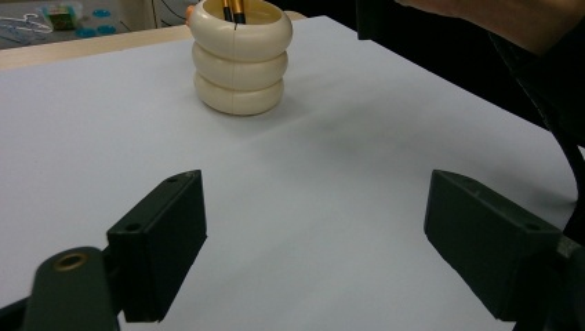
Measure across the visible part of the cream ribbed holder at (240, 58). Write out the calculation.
Physical size ≈ 9.7 cm
Opposite edges: (193, 57), (287, 57)
Apparent size = 287 − 193 = 94 px
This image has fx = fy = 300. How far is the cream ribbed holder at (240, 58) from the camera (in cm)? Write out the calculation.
Distance from the camera = focal length × physical size ÷ apparent size = 300 × 9.7 ÷ 94 = 31.0 cm
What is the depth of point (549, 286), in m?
0.066
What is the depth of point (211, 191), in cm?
25.9
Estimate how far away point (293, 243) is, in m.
0.236
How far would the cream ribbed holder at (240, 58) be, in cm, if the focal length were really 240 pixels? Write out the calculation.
Distance from the camera = focal length × physical size ÷ apparent size = 240 × 9.7 ÷ 94 = 24.8 cm
